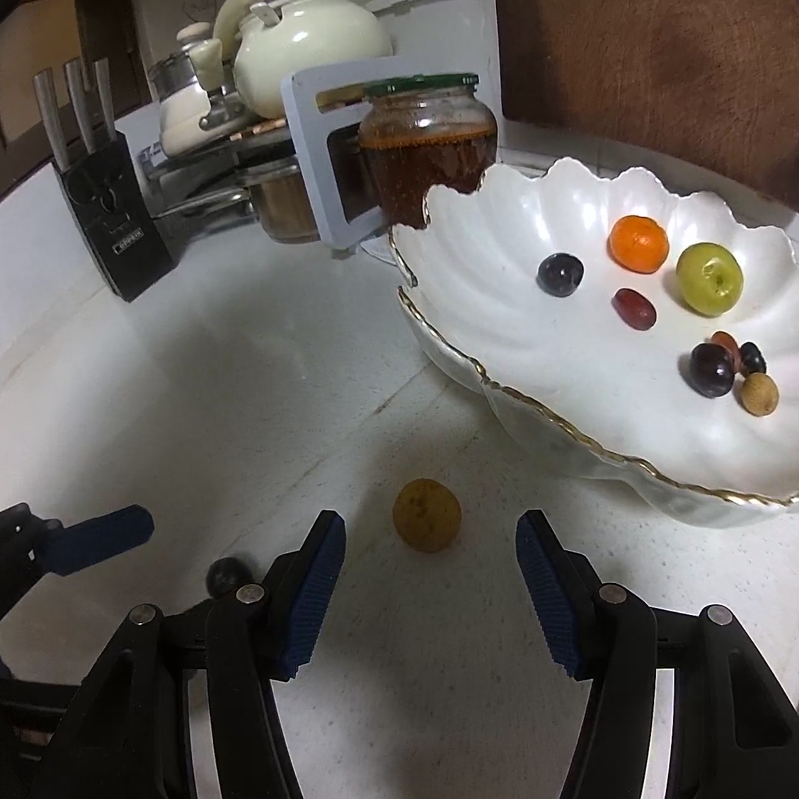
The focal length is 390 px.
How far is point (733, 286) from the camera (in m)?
0.18
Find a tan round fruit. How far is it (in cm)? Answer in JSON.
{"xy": [426, 514], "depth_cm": 13.4}
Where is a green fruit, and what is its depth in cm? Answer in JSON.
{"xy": [709, 277], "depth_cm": 18.2}
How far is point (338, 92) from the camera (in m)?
0.22
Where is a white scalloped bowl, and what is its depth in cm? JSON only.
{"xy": [550, 382], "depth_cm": 18.3}
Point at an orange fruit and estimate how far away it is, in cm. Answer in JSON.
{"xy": [638, 242], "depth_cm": 22.5}
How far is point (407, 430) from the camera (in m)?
0.19
